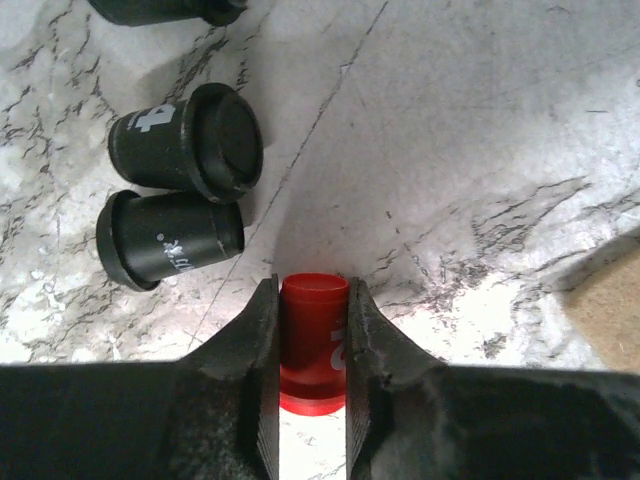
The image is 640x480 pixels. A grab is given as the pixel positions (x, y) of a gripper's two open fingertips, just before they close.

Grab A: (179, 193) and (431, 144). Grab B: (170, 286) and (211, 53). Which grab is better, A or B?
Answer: B

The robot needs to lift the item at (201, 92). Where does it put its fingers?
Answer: [[142, 74], [240, 278]]

